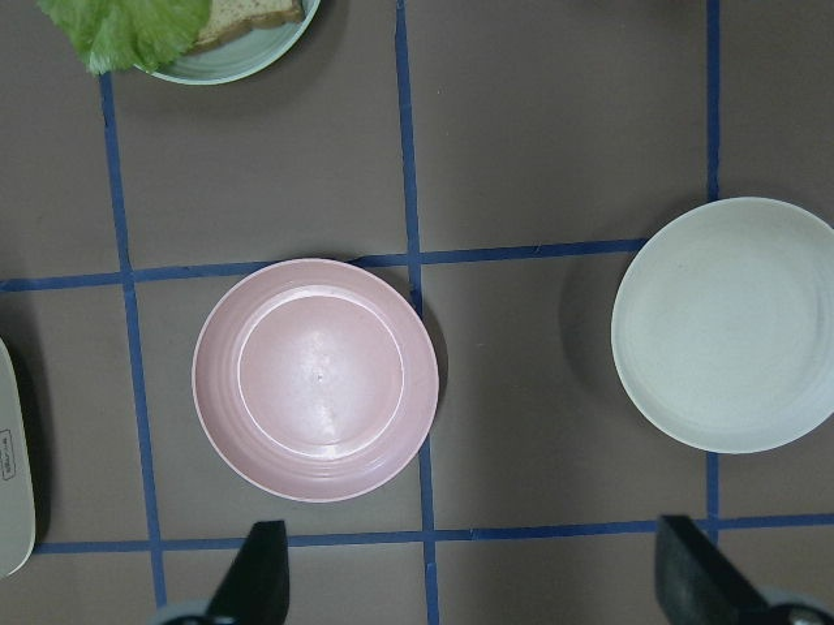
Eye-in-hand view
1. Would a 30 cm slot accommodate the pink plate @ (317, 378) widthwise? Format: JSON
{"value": true}
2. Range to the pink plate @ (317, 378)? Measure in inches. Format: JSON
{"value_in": 20}
